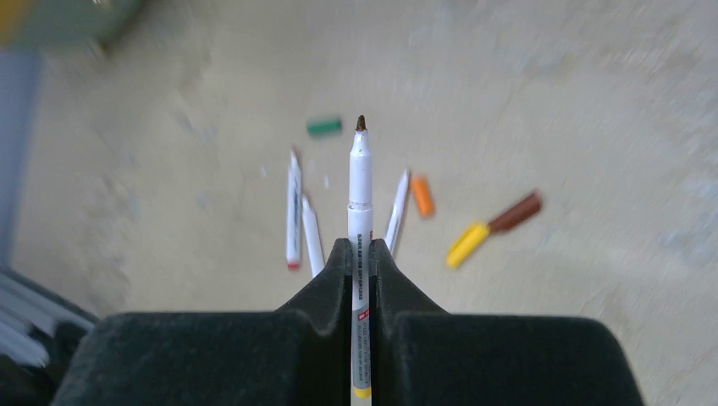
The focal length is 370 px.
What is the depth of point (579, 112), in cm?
26.1
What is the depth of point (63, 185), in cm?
48.2
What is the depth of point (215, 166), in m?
0.384
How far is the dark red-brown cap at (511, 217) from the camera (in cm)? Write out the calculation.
Actual span: about 4.2 cm
Edge pixels: (491, 231), (541, 198)
Apparent span = sqrt((541 - 491)^2 + (231 - 198)^2) = 60 px
Distance = focal length * actual span / apparent span = 370 * 4.2 / 60 = 25.9 cm
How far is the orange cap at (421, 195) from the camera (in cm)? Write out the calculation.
Actual span: about 3.4 cm
Edge pixels: (415, 176), (429, 216)
Apparent span = sqrt((429 - 415)^2 + (216 - 176)^2) = 42 px
Distance = focal length * actual span / apparent span = 370 * 3.4 / 42 = 30.0 cm
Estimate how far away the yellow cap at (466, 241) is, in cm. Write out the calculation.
Actual span: about 4.2 cm
Edge pixels: (446, 263), (484, 224)
Apparent span = sqrt((484 - 446)^2 + (263 - 224)^2) = 54 px
Distance = focal length * actual span / apparent span = 370 * 4.2 / 54 = 28.8 cm
